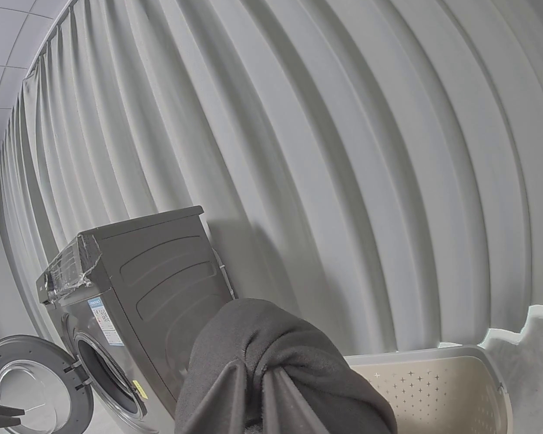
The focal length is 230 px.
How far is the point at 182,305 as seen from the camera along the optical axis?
50.5 centimetres

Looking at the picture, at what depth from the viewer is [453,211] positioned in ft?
2.01

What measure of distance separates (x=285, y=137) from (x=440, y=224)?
1.921 ft

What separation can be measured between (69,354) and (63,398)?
0.560 ft

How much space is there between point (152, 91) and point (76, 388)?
128.3 centimetres

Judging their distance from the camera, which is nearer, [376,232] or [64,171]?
[376,232]

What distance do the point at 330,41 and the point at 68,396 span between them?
1489mm

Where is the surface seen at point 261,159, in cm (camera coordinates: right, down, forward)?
(-3.3, -20.3, 79.1)

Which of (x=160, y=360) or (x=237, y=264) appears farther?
(x=237, y=264)

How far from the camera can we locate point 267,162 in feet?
2.62

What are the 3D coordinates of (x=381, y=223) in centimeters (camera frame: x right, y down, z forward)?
(35.8, 1.5, 70.7)

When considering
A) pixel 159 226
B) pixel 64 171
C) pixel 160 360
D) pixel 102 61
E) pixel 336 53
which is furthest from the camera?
pixel 64 171

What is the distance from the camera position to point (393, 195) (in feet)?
2.13

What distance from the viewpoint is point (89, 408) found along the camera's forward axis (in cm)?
47.3

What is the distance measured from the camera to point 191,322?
0.51 metres

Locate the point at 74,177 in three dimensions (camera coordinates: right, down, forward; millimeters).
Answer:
(-1233, -287, 1120)

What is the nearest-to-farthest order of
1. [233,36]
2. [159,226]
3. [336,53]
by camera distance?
[159,226]
[336,53]
[233,36]

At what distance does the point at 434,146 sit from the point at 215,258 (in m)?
0.76

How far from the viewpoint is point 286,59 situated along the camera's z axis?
681 millimetres

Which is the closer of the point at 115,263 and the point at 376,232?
the point at 115,263

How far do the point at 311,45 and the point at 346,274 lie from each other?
776mm

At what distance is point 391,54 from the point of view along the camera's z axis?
1.903 feet

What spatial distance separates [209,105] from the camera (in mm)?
824
